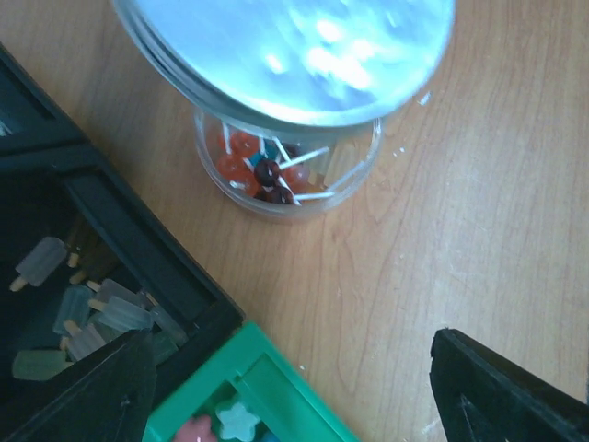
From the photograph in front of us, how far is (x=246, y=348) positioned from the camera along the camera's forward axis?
6.29 inches

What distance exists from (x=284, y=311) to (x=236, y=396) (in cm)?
4.9

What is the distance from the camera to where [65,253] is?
0.200 meters

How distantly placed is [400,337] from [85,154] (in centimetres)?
19.0

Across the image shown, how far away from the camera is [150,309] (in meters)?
0.193

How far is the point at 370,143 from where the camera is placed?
0.695 ft

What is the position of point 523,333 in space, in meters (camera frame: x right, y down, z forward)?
(0.129, 0.062, 0.198)

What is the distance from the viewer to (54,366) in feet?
0.621

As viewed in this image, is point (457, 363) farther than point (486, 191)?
No

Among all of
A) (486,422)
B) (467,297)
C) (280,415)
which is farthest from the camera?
(467,297)

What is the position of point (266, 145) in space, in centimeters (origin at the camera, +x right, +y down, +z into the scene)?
(-1.3, -4.2, 19.3)

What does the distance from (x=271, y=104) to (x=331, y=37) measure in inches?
0.89

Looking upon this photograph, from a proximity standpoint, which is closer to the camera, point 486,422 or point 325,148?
point 486,422

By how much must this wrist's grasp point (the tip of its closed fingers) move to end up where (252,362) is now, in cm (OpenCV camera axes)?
(-1.8, 2.7, 6.2)

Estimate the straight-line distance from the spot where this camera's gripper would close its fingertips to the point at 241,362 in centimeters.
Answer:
6.8

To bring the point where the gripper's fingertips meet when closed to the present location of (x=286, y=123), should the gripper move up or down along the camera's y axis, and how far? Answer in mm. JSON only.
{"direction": "up", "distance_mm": 56}

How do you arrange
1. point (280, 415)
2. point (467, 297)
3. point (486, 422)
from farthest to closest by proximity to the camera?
point (467, 297)
point (280, 415)
point (486, 422)

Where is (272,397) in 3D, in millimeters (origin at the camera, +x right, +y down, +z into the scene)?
(-8, 75, 155)

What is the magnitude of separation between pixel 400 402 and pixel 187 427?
11.2cm

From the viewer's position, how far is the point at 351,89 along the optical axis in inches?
3.27

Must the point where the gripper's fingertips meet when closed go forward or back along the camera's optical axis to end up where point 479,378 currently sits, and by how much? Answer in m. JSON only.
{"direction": "back", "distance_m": 0.025}

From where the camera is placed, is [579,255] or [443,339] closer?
[443,339]

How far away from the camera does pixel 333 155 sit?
21.1 cm

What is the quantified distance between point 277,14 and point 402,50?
0.031m

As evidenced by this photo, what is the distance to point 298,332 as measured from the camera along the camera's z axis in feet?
0.653

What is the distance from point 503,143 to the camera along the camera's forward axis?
21.1 cm

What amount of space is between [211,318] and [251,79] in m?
0.113
